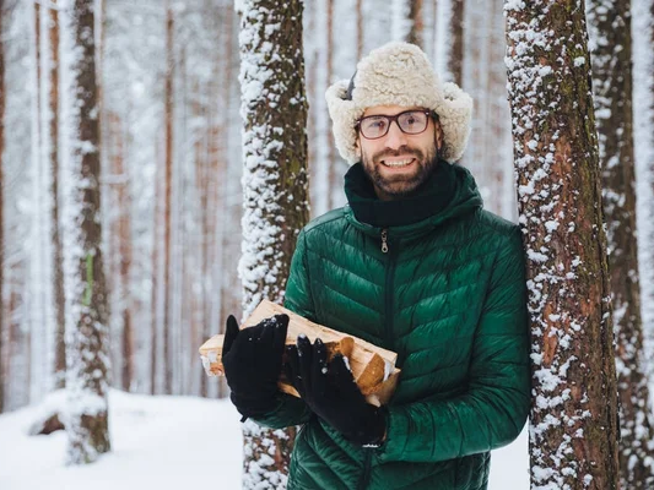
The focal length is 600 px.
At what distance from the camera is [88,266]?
7.32m

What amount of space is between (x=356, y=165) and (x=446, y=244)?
49 centimetres

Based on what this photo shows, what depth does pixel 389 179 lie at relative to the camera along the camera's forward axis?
226 cm

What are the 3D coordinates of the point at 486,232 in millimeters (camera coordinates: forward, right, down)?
(2197, 592, -48)

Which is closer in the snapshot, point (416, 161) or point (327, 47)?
point (416, 161)

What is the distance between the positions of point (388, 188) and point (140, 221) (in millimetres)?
21779

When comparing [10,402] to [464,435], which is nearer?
[464,435]

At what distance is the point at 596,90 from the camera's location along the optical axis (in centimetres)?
488

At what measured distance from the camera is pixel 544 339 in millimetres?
2252

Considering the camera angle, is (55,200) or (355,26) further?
(355,26)

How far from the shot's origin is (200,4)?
1826 cm

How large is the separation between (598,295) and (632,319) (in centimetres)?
287

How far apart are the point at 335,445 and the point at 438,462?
38cm

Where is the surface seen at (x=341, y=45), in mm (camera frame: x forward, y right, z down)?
(18385, 457, -6157)

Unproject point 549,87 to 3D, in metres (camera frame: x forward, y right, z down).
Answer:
(2.35, 0.88, -0.63)

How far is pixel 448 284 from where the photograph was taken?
6.95 ft

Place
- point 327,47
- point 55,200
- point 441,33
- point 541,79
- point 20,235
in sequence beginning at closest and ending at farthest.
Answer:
point 541,79
point 441,33
point 55,200
point 327,47
point 20,235

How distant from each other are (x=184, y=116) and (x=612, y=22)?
1578cm

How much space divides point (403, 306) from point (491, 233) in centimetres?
43

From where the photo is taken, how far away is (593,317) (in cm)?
229

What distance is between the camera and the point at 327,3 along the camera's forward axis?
48.7ft

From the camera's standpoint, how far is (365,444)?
1938 mm

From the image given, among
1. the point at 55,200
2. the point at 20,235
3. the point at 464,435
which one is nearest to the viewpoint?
the point at 464,435
